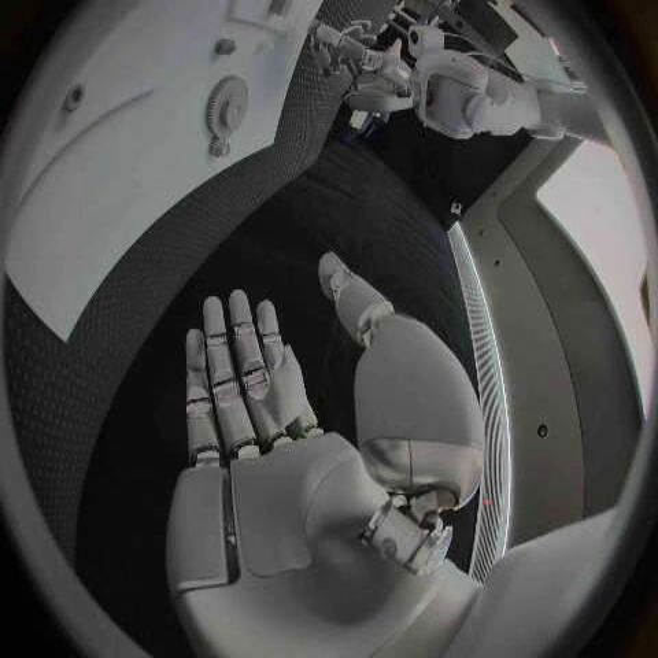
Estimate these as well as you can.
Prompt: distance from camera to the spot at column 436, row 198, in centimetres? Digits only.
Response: 130.9

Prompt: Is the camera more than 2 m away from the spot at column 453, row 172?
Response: No

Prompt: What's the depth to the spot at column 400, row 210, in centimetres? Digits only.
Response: 116.5

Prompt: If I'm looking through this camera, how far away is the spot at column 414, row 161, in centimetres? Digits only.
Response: 118.5

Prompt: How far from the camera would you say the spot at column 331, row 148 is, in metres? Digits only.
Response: 1.097

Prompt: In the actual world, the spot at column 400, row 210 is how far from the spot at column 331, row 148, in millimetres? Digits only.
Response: 621

